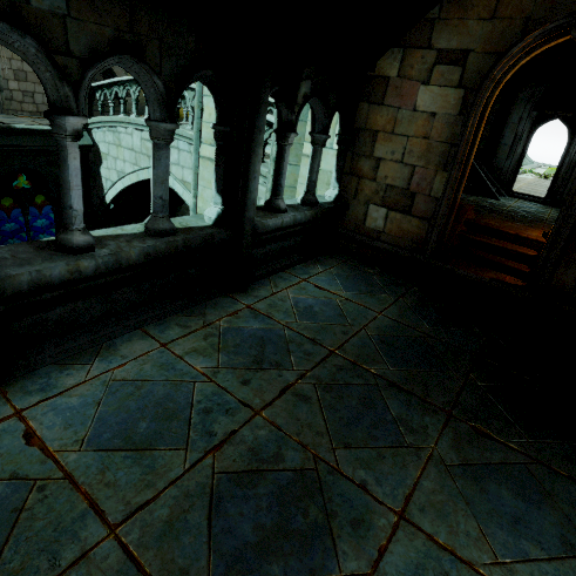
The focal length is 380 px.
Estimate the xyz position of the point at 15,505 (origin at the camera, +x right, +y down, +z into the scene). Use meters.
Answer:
(-1.73, 1.37, 2.50)

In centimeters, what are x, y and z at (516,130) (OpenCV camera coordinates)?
(707, -487, 1124)

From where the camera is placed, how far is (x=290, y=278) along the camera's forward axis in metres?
6.16

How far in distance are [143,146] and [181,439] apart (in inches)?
426

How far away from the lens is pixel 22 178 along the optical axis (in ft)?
89.6

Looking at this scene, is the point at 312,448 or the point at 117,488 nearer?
the point at 117,488

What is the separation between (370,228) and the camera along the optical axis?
7.54m

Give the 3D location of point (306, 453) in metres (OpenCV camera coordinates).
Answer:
(0.16, 1.34, 3.17)

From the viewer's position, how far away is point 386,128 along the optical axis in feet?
22.2

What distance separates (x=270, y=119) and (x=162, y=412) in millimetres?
7323

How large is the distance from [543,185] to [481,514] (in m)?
20.2

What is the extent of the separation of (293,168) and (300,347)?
4.93 meters

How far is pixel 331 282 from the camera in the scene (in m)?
6.28

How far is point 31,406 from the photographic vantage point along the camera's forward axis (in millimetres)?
3179

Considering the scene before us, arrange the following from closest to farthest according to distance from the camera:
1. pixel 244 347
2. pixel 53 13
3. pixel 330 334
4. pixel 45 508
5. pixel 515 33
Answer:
pixel 45 508, pixel 53 13, pixel 244 347, pixel 330 334, pixel 515 33

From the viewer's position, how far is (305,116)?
7.64m

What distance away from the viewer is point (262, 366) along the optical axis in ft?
13.3

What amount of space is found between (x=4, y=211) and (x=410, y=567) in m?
32.1

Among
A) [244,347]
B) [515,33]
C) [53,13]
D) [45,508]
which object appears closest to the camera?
[45,508]

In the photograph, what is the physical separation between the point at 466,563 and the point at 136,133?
1272 cm

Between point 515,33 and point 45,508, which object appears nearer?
point 45,508

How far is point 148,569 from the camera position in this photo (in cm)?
229
